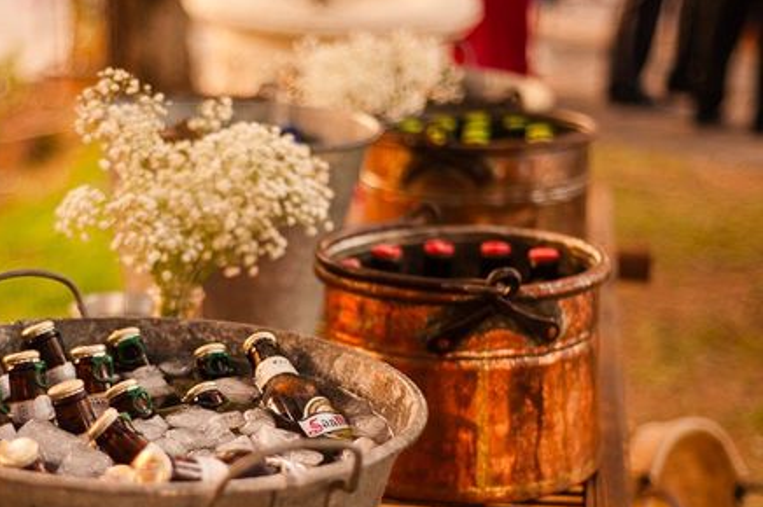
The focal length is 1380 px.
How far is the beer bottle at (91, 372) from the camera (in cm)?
192.5
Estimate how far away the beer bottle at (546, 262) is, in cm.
225.6
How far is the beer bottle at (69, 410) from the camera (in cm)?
180.8
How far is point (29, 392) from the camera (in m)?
1.849
